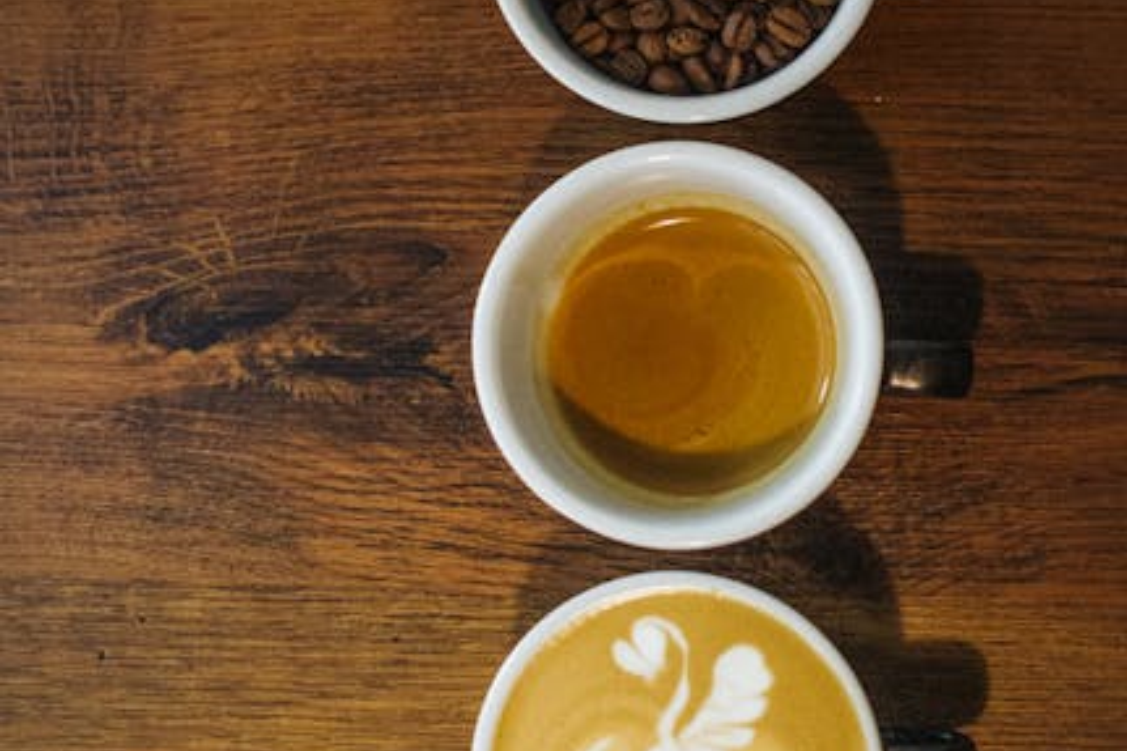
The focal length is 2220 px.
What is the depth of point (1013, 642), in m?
0.515
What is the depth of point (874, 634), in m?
0.514
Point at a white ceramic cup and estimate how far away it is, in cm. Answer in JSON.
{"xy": [537, 289], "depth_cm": 50.0}
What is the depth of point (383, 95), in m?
0.523
